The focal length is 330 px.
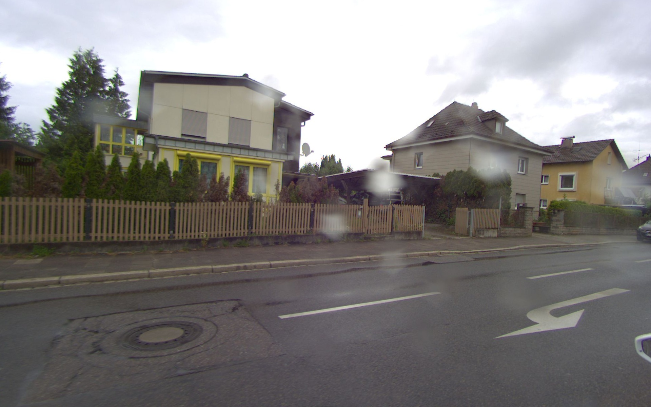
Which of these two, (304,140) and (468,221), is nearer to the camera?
(468,221)

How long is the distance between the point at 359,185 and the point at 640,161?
5303cm

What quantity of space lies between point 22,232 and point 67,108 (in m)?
33.2

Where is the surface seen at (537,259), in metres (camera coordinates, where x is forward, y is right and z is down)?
(9.62, 6.05, 1.47)

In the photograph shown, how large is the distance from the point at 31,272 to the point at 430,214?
58.8 feet

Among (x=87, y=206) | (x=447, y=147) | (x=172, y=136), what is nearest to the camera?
(x=87, y=206)

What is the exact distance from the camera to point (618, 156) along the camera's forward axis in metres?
38.4

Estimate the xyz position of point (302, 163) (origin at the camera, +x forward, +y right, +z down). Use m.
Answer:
(26.91, -2.09, -3.26)

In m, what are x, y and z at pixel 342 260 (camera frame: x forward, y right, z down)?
(8.73, 0.38, 1.38)

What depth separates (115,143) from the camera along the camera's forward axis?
23892 mm

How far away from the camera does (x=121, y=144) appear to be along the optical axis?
2406 centimetres

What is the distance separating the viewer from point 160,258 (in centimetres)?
762

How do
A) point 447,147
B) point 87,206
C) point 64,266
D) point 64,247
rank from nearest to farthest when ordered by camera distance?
point 64,266, point 64,247, point 87,206, point 447,147

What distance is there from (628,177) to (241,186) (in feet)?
205

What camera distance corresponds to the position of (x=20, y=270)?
6008mm

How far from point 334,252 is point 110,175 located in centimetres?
624

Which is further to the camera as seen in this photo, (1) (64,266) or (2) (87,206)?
(2) (87,206)

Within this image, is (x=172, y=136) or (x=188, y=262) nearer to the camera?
(x=188, y=262)

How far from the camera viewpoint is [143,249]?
8.38 meters

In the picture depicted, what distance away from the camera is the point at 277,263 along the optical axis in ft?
25.7

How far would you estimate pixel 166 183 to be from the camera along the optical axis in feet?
31.2

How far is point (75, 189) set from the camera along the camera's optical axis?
8.33 meters

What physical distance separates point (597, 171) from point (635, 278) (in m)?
36.6
